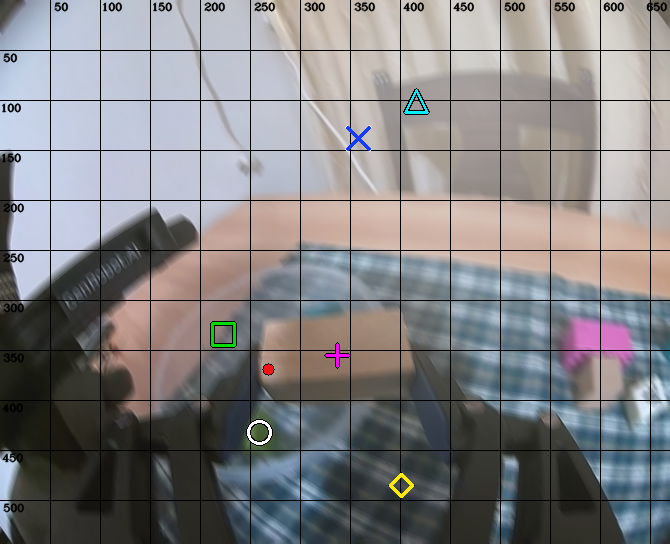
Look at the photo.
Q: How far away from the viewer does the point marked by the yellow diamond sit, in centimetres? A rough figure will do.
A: 13 centimetres.
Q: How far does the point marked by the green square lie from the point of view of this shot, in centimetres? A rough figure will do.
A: 29 centimetres.
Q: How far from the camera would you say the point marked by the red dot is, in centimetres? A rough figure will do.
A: 10 centimetres.
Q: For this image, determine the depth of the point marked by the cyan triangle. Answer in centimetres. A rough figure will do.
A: 40 centimetres.
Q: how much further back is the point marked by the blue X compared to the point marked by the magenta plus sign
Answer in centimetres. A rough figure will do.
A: 59 centimetres.
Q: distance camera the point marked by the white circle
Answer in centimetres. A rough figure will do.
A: 16 centimetres.
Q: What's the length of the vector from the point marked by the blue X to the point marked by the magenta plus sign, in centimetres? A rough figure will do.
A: 72 centimetres.
